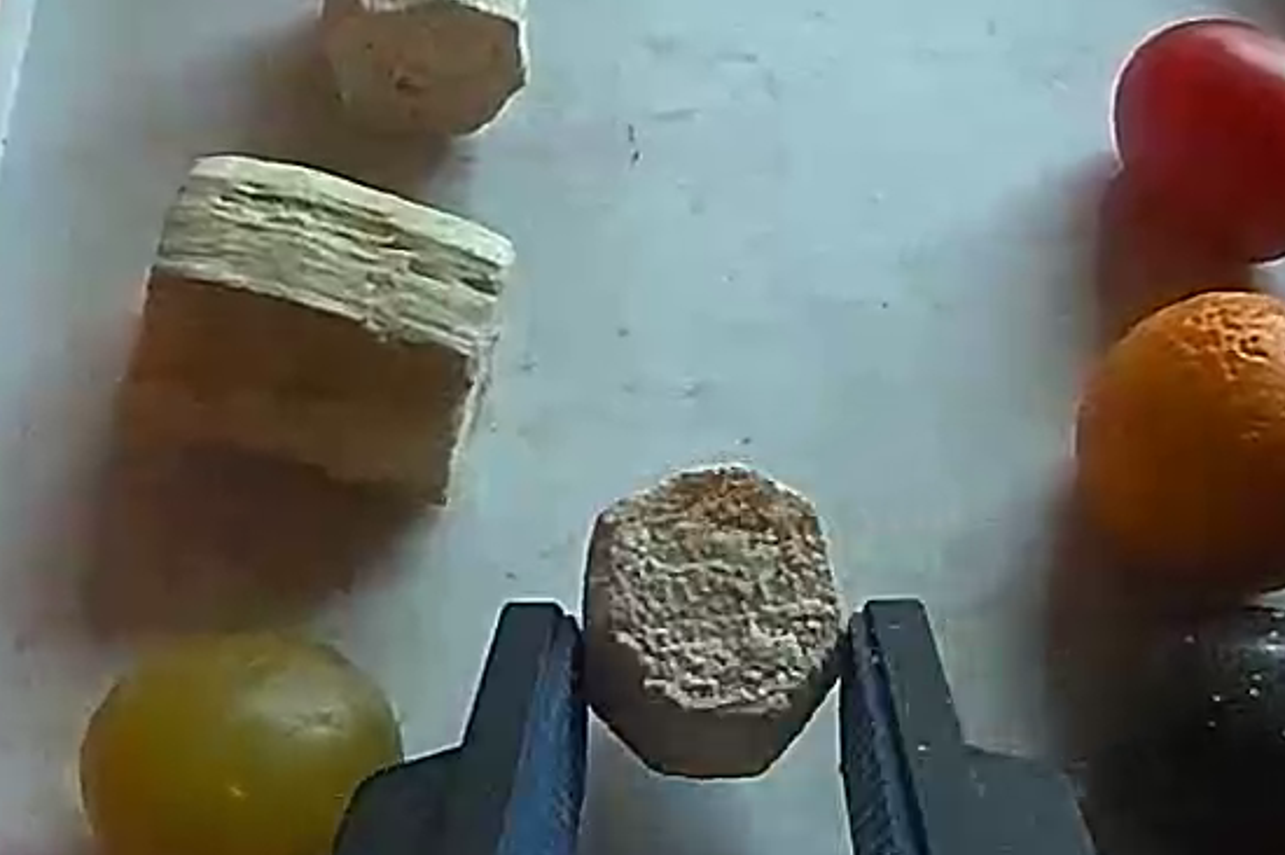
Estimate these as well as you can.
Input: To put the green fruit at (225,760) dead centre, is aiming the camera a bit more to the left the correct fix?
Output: yes
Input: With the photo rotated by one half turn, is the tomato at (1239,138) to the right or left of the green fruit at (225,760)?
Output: left
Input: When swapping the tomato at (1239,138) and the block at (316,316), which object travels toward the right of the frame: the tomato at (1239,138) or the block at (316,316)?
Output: the block
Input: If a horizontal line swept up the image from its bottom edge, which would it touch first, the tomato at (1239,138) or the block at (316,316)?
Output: the block
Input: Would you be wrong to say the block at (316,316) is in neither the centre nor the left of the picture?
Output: yes
